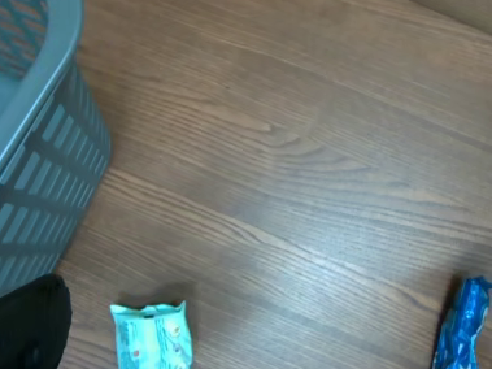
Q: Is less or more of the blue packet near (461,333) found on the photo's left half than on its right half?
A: less
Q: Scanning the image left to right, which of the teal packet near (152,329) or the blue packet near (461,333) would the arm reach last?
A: the blue packet
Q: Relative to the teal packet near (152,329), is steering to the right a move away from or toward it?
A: away from
